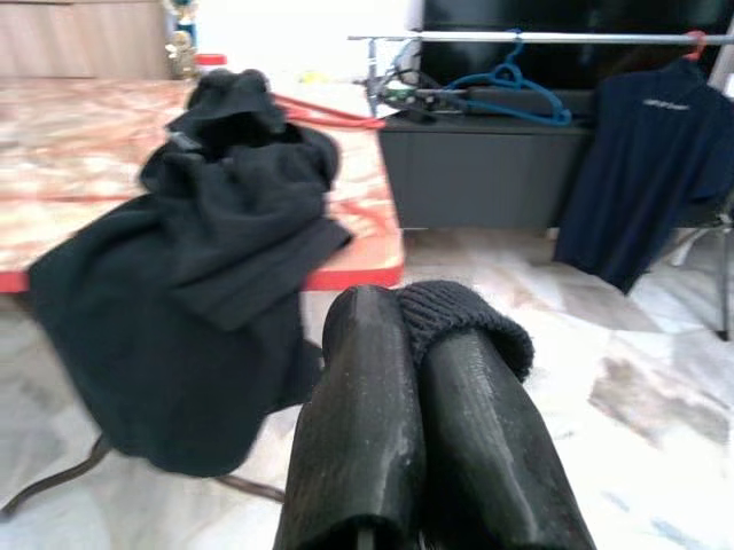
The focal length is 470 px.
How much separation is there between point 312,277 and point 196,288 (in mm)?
81

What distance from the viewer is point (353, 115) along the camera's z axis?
0.72 m

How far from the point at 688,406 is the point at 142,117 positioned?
1.36 metres

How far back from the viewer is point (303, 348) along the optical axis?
1.266 ft

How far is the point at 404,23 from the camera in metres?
1.53

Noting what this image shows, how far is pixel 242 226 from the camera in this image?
12.18 inches

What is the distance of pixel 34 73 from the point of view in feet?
3.43

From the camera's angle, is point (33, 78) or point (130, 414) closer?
point (130, 414)

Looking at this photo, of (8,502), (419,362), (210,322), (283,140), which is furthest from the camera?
(8,502)

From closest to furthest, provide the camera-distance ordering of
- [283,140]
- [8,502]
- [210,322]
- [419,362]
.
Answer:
[419,362] < [210,322] < [283,140] < [8,502]

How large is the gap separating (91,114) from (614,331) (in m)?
1.43

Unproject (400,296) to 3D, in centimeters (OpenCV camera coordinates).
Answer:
(0.5, 0.4, 8.3)

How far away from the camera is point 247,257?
0.31 m

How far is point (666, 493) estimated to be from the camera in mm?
953

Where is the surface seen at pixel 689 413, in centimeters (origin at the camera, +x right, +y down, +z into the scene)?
(79.0, 34.3, 113.8)

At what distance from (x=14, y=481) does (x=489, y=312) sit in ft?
3.96

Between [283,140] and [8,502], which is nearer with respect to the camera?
[283,140]

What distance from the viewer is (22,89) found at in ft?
2.93

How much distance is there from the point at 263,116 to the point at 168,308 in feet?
0.61

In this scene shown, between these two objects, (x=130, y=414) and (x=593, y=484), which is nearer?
(x=130, y=414)

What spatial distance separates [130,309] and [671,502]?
1088 mm

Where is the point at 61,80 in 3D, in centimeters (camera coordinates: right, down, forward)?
(-67.0, -42.1, 99.4)

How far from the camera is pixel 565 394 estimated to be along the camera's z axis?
1.18 metres
